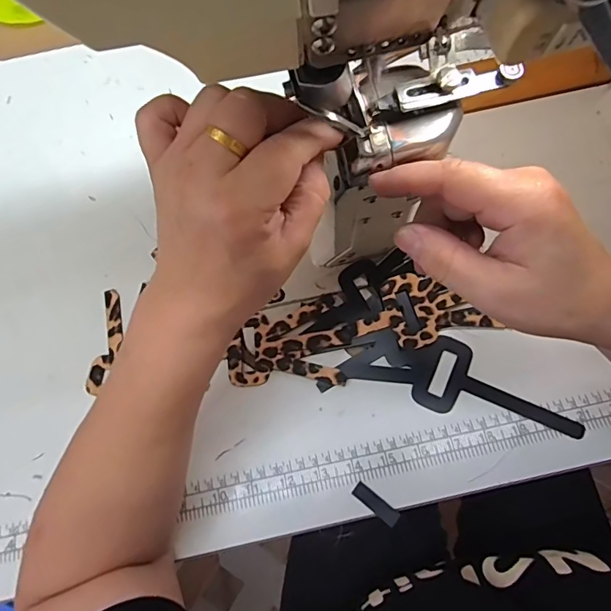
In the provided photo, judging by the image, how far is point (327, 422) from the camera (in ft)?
1.204

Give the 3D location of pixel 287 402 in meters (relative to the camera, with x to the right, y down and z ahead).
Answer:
(-0.014, 0.075, 0.374)

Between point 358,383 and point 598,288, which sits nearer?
point 598,288

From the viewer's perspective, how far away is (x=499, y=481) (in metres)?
0.341

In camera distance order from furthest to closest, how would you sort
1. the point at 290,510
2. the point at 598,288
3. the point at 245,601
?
1. the point at 245,601
2. the point at 290,510
3. the point at 598,288

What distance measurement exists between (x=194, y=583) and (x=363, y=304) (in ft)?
3.000

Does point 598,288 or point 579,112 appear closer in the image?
point 598,288

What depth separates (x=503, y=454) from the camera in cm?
34.8

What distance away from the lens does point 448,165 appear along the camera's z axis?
0.666 feet

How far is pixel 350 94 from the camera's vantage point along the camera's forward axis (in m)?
0.201

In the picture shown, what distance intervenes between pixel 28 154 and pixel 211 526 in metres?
0.413

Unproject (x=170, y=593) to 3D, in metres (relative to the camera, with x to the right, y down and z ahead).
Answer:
(-0.083, 0.178, 0.305)

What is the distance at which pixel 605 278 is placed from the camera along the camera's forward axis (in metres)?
0.201

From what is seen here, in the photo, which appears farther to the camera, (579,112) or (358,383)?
(579,112)

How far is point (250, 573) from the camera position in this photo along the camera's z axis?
1033 millimetres

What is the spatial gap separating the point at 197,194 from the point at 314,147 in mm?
56

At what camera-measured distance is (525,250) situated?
195 millimetres

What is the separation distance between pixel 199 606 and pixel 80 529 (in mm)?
925

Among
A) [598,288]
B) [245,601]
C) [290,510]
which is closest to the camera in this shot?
[598,288]

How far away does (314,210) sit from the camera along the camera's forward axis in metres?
0.228

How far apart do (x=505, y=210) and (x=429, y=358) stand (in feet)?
0.652

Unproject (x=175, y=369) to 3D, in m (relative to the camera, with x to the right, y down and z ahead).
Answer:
(-0.065, 0.032, 0.240)

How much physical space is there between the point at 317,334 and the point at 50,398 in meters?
0.223
